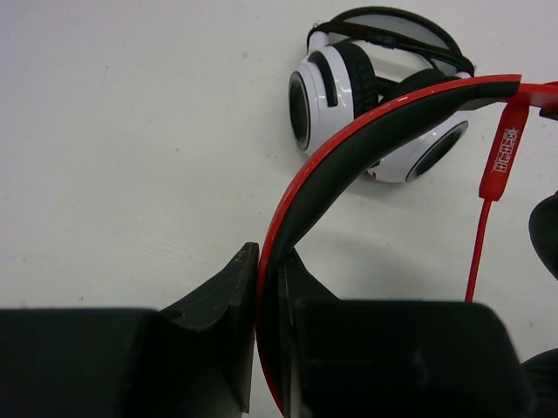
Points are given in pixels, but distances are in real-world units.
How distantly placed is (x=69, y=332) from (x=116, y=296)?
27.9 cm

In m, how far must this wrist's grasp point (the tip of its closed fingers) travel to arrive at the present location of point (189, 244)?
0.165

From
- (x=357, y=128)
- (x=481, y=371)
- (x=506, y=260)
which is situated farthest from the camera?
(x=506, y=260)

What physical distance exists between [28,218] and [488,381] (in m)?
0.359

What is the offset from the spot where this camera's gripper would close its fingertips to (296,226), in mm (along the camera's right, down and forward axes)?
(11, -12, -31)

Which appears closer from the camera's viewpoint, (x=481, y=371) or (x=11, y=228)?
(x=481, y=371)

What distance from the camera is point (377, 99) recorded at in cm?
25.0

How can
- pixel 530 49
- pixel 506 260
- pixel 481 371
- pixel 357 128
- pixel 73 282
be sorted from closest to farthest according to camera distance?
1. pixel 481 371
2. pixel 357 128
3. pixel 73 282
4. pixel 506 260
5. pixel 530 49

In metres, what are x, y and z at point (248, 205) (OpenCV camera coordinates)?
(-0.030, -0.007, 0.311)

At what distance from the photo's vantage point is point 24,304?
27.4 centimetres

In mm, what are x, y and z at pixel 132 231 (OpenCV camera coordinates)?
(-130, 16, 298)

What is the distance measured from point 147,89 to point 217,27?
4.21 inches

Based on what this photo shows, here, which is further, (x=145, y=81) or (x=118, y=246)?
(x=145, y=81)

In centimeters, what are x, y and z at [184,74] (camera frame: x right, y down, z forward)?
(-10.1, -14.4, 35.2)

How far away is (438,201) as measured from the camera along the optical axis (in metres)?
0.323

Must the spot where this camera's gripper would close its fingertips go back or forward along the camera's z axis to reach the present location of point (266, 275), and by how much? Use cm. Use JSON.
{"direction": "back", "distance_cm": 3.2}

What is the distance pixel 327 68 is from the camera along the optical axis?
25.0cm

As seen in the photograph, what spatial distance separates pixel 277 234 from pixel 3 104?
1.183 ft

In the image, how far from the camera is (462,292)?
29.7 cm

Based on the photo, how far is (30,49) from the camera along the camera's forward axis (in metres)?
0.350

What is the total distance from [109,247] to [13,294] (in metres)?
0.082

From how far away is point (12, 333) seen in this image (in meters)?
0.033

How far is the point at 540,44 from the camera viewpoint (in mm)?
394

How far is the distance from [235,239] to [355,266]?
0.108 metres

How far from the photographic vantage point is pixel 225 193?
31.4cm

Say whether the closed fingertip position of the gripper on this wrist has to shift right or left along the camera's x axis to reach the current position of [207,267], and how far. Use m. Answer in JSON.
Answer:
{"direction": "left", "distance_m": 0.057}

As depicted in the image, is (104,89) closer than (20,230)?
No
